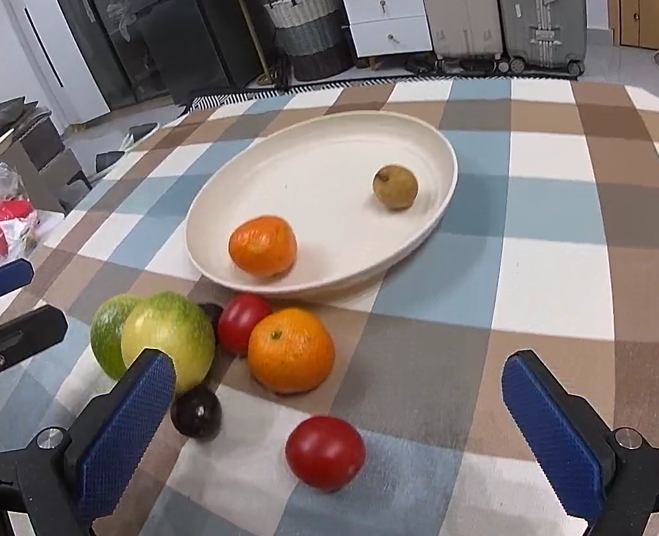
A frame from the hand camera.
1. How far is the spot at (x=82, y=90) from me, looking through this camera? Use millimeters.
2609
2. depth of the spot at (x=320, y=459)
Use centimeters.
15.1
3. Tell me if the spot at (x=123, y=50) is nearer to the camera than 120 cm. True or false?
false
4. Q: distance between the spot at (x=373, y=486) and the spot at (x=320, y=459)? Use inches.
1.3
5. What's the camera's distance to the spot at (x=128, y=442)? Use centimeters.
7.7
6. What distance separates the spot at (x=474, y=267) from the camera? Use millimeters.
230
